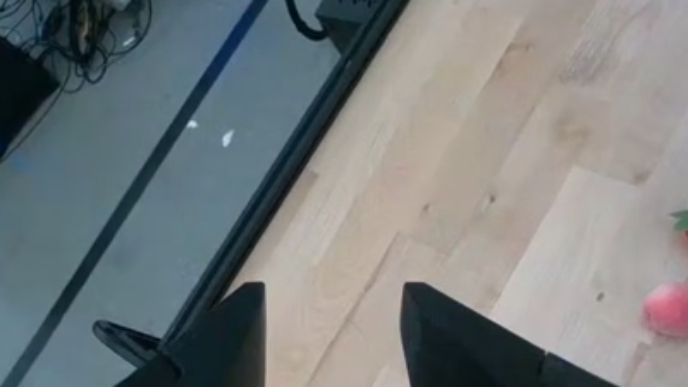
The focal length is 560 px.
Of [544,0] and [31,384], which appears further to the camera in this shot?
[31,384]

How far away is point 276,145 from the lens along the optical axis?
1.631 metres

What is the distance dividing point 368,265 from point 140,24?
1967 millimetres

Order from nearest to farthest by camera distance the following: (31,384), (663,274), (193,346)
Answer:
1. (193,346)
2. (663,274)
3. (31,384)

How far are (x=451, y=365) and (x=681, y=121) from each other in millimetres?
408

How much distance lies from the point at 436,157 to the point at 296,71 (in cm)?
129.5

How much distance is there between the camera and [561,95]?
0.458 meters

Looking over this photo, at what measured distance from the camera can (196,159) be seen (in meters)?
1.744

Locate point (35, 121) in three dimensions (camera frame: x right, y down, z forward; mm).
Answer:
(-1271, -299, 2177)

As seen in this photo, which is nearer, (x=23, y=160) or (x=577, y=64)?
(x=577, y=64)

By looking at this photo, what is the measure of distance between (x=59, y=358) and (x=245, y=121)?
3.122 feet

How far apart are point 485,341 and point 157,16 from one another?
224.5 centimetres

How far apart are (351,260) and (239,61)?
58.62 inches

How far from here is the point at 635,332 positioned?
373mm

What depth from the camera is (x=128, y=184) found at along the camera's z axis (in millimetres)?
1831

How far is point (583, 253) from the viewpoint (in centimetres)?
40.4

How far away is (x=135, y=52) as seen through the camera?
6.801 ft

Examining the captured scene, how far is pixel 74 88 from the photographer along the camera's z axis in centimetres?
214.8

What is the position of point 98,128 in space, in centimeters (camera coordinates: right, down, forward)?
(-91.6, -24.4, 200.3)

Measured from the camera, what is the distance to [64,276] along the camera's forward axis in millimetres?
1782

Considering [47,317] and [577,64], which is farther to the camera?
[47,317]

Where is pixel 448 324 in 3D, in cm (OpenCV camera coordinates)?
(1.6, 2.0, 8.6)

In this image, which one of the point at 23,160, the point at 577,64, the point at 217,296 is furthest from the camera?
the point at 23,160
